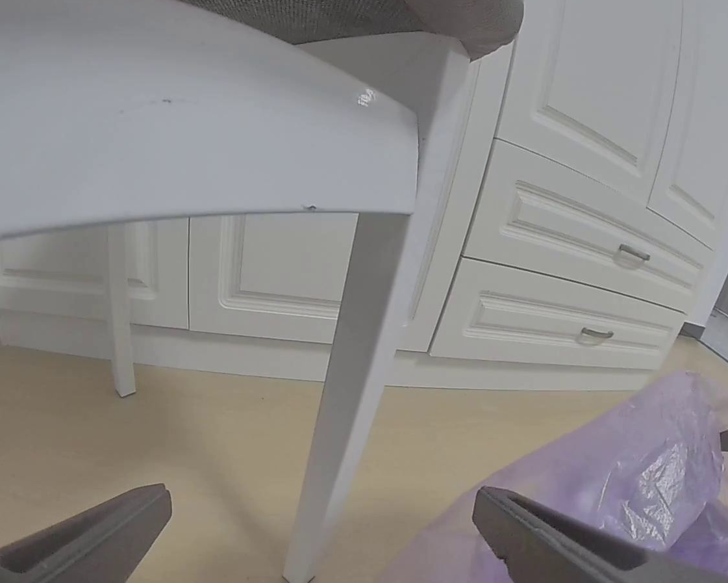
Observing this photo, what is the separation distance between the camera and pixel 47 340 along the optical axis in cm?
42.3

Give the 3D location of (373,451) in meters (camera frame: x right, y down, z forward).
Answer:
(0.017, 0.229, 0.454)

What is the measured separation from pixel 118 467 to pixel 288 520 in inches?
8.62

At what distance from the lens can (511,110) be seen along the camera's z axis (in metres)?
0.444

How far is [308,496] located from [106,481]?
28.4cm

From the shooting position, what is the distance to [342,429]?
0.560 ft

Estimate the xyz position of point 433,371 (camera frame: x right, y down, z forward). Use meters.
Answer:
(0.131, 0.147, 0.615)

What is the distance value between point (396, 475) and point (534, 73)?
60.5 cm

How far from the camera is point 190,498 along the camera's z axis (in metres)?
0.304

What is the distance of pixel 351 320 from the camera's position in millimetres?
156

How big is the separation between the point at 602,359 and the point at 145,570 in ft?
3.014

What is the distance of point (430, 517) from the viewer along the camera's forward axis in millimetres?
366

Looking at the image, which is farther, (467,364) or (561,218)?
(467,364)

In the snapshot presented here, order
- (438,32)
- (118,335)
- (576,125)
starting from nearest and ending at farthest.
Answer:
1. (438,32)
2. (118,335)
3. (576,125)

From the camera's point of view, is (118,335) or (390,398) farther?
(390,398)

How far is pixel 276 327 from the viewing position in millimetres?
502

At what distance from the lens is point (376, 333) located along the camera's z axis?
0.491 feet

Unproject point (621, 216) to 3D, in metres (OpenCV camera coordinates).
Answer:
(0.485, -0.148, 0.553)

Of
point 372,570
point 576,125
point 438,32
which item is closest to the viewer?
point 438,32

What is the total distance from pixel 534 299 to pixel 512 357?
0.398ft

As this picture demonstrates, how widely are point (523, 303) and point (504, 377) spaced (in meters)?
0.172

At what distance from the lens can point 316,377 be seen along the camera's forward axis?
0.572m

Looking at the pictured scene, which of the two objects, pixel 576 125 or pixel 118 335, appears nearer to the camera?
pixel 118 335
